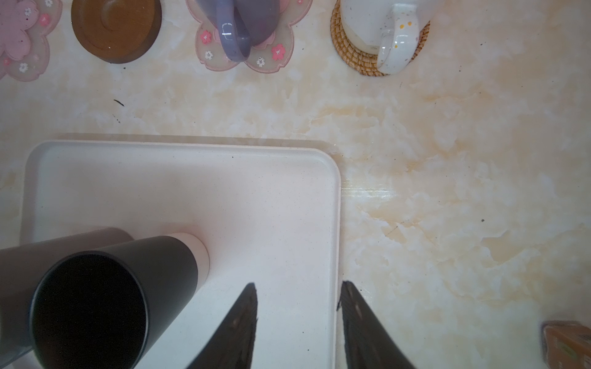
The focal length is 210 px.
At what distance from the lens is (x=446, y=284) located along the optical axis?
223mm

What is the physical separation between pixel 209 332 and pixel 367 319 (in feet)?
0.781

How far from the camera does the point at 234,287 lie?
0.238m

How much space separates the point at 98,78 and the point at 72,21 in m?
0.067

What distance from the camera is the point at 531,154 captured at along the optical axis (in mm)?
221

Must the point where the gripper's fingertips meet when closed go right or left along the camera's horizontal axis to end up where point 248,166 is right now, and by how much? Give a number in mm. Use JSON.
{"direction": "left", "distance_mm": 57}

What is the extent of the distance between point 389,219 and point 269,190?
0.451ft

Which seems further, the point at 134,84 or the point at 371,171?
the point at 134,84

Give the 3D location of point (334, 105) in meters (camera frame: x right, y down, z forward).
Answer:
(0.044, -0.079, 0.239)

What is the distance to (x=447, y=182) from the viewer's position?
22.7 cm

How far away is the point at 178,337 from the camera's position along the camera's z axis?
0.788 feet

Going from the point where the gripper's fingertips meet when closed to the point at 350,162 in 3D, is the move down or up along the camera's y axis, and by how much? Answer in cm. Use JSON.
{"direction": "up", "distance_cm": 6.8}

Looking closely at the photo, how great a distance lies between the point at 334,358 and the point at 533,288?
0.220 metres

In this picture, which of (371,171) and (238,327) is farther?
(371,171)

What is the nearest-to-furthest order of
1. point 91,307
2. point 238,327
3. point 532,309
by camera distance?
point 238,327, point 91,307, point 532,309

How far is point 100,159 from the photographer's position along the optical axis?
25.5 cm

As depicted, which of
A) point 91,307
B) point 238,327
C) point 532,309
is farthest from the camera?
point 532,309

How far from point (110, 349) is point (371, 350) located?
210 millimetres

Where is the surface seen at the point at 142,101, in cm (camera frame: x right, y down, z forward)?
(-19.2, -9.0, 25.7)

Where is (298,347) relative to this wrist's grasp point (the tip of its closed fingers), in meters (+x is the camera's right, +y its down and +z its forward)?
(0.002, 0.125, 0.135)

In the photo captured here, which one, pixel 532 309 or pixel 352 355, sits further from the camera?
pixel 532 309

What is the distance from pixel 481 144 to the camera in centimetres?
22.5

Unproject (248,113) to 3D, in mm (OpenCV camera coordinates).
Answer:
(-57, -73, 246)

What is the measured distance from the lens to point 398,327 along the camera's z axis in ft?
0.739

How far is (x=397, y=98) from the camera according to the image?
0.234 m

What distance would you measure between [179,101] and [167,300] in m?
0.205

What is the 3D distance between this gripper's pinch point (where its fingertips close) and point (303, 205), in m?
0.142
